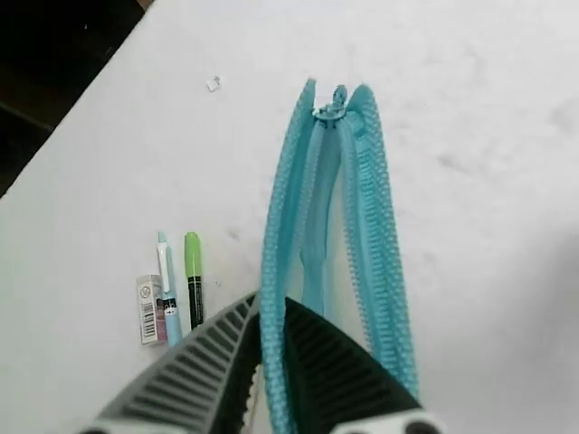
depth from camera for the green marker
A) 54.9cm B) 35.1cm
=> B) 35.1cm
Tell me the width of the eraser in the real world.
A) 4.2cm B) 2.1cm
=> B) 2.1cm
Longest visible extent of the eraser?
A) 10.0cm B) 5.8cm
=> B) 5.8cm
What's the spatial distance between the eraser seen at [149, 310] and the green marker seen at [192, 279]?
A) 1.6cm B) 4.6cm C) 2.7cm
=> B) 4.6cm
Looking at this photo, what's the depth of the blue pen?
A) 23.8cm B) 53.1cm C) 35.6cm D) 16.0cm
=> C) 35.6cm
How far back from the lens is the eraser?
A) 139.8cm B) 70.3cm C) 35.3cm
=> C) 35.3cm
